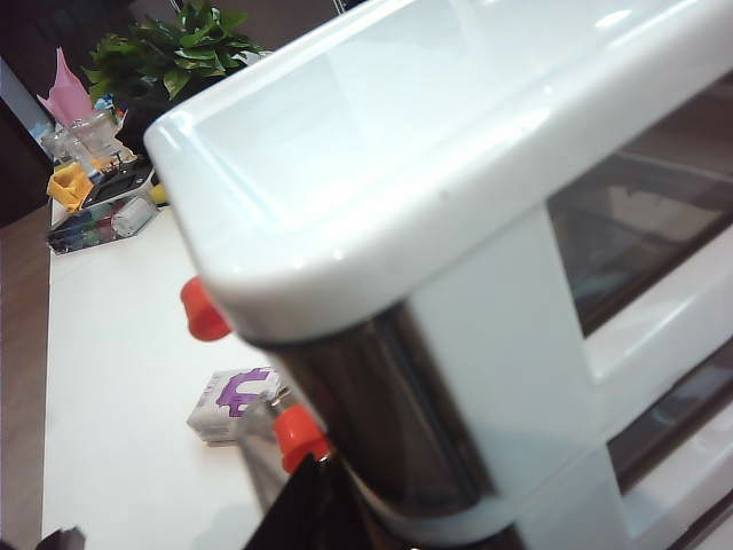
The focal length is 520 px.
Input: Checking: how far is the surface at [50, 434] from my camera right now? Reply in plain English.
Output: The depth is 511 millimeters.
Input: Give an estimate of the distance between the surface at [154, 85] and the surface at [113, 488]. Reply in plain English.
Output: It's about 631 millimeters.
Input: Where along the depth axis is the surface at [187, 353], counting from the camera? Reply in plain English.
Output: It's 532 millimeters away.
Input: In this picture, how far from the camera is the surface at [113, 488]? Reply in plain English.
Output: I'd estimate 416 millimeters.
Input: How far is the surface at [426, 456] from me, looking through this camera? Reply in plain English.
Output: The camera is 71 millimeters from the surface at [426, 456].
